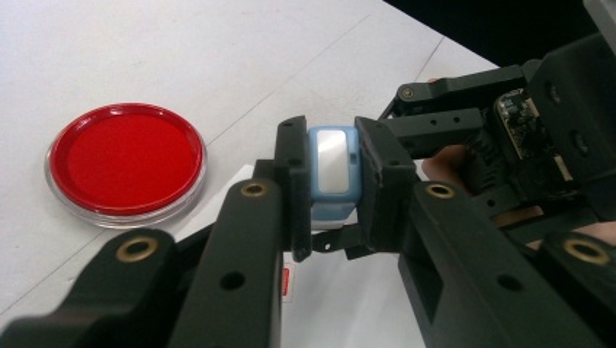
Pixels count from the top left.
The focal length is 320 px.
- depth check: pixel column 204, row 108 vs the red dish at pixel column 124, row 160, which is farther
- Pixel column 204, row 108 is the more distant one.
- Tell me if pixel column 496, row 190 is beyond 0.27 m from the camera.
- no
